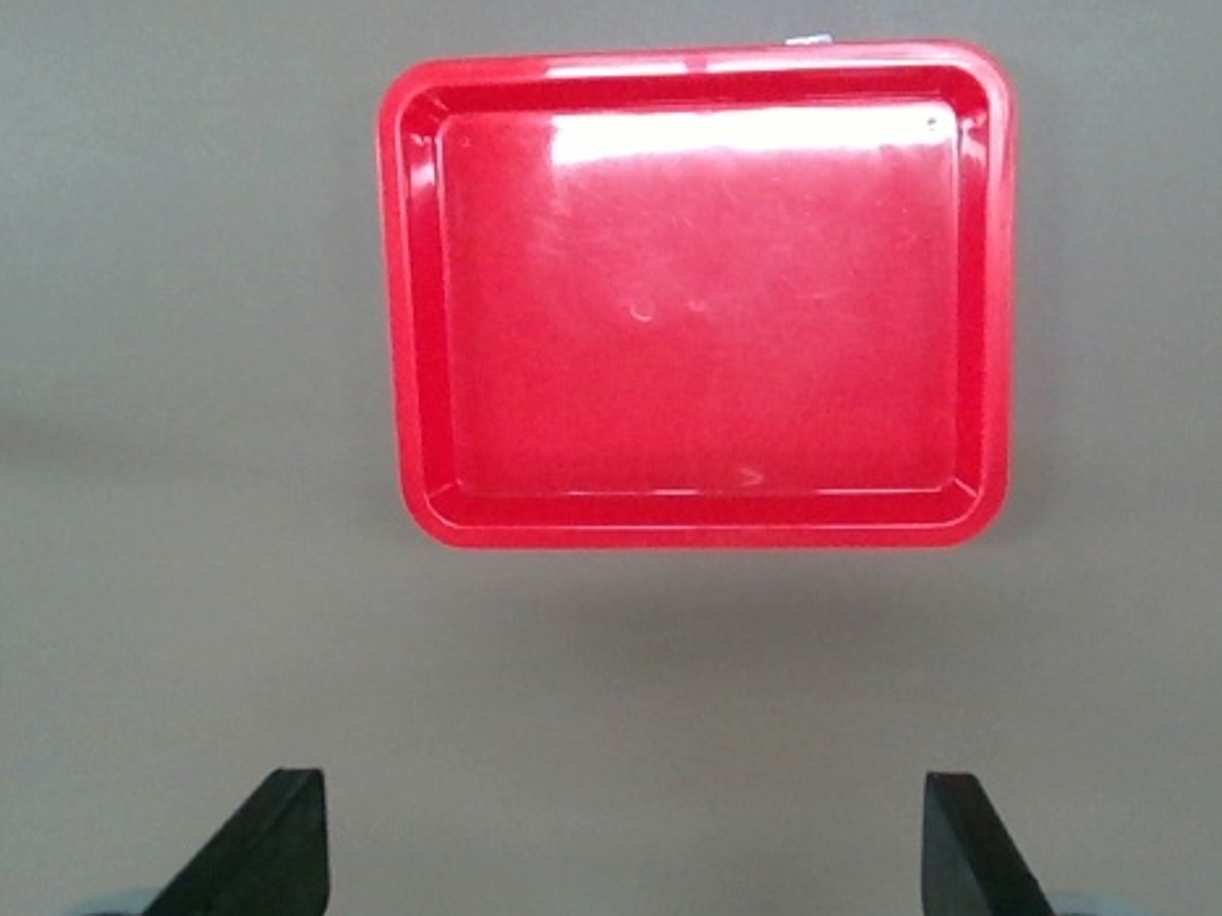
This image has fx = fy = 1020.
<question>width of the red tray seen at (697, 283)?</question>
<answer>333mm.</answer>
